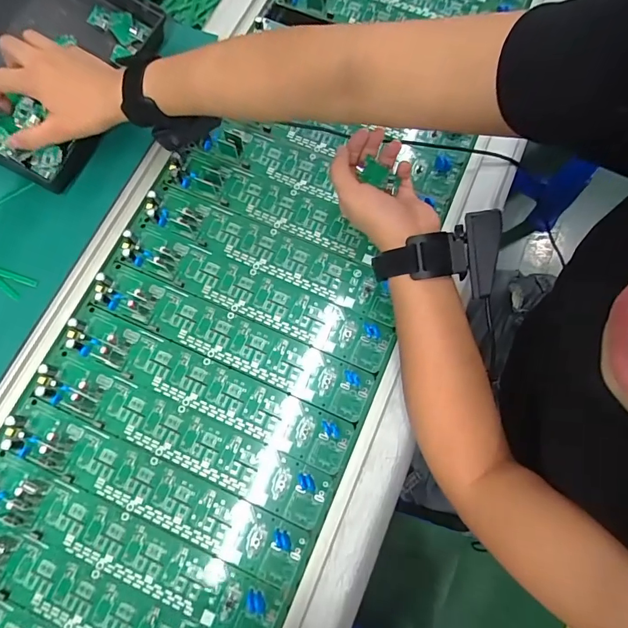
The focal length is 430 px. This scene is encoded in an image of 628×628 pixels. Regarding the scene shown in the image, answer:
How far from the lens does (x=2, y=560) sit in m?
0.351

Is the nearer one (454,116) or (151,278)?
(454,116)

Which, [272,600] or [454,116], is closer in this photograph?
[454,116]

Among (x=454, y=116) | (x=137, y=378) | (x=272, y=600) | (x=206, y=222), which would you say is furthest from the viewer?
(x=206, y=222)

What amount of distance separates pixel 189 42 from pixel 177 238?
248 mm

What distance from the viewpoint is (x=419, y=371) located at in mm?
345

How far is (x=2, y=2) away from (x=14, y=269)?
12.38 inches

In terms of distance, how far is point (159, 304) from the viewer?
41.6 cm

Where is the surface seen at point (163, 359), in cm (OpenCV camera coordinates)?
(-14.0, 4.2, 40.1)

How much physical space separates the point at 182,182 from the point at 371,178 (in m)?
0.197

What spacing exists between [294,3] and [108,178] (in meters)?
0.307

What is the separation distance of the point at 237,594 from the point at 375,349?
0.770 feet

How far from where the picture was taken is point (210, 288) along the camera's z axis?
0.420 m

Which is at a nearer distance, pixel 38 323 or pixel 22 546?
pixel 22 546

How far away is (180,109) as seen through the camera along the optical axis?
367mm

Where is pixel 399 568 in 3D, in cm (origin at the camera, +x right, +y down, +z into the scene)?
(19.7, 58.9, 100.0)

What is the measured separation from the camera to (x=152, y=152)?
17.29 inches

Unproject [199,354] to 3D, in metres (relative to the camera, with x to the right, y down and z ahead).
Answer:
(-0.107, 0.037, 0.403)

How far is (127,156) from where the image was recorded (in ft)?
1.417

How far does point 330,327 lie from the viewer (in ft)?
1.346

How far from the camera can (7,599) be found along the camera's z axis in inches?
13.61

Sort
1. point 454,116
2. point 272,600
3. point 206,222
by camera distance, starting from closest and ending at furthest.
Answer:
point 454,116 < point 272,600 < point 206,222

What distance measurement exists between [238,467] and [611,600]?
0.268m
